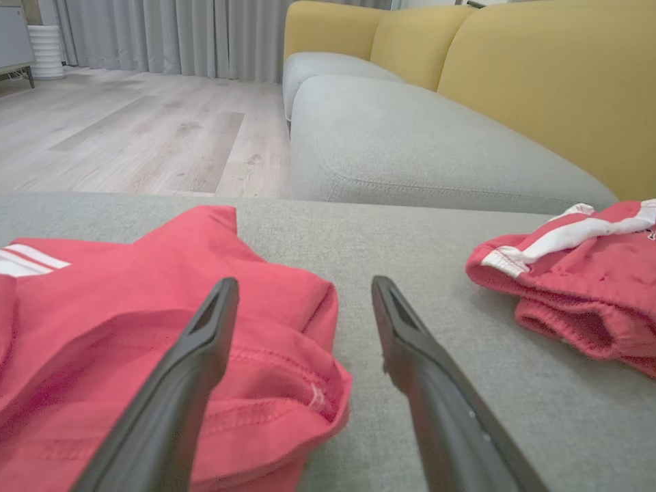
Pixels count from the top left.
Quick one: depth of the spot at column 262, row 33?
=> Estimated at 301.3cm.
Quick one: depth of the yellow sofa at column 583, row 89?
=> Estimated at 77.8cm.
Quick one: depth of the wooden floor at column 104, row 130?
=> Estimated at 151.4cm.
Quick one: depth of the spot at column 235, row 67?
=> Estimated at 312.1cm.
